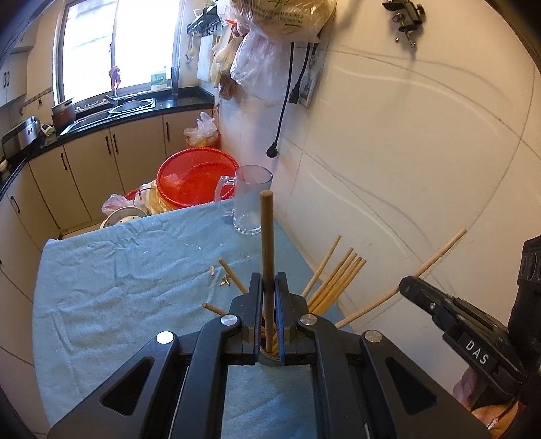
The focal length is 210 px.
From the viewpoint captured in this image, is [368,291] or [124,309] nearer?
[124,309]

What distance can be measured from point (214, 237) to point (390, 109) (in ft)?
1.54

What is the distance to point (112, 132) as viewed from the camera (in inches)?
36.46

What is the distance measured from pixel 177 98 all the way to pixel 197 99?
0.19 meters

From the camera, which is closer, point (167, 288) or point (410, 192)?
point (410, 192)

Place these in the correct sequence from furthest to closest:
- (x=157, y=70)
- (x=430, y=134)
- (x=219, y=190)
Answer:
1. (x=157, y=70)
2. (x=219, y=190)
3. (x=430, y=134)

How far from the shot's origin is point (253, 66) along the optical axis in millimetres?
467

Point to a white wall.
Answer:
[406, 152]

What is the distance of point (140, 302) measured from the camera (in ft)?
1.08

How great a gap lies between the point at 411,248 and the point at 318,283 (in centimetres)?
21.5

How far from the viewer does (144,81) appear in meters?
1.20

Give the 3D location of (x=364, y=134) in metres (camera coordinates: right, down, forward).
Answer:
(0.198, -0.187, 0.366)

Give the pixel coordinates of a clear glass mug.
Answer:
[250,203]

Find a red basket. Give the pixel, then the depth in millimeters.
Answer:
(193, 182), 873 millimeters

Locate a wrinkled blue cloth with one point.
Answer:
[112,287]

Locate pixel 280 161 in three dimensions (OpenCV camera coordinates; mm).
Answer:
(40, -215, 675)

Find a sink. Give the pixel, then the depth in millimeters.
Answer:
(130, 105), 1028 millimeters

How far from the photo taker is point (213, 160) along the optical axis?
0.88 meters

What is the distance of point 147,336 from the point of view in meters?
0.29

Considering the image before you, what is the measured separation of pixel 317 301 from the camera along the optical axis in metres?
0.25

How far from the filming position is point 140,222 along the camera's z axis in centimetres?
47.0

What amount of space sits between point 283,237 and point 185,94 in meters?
1.51

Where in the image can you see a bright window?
(118, 44)
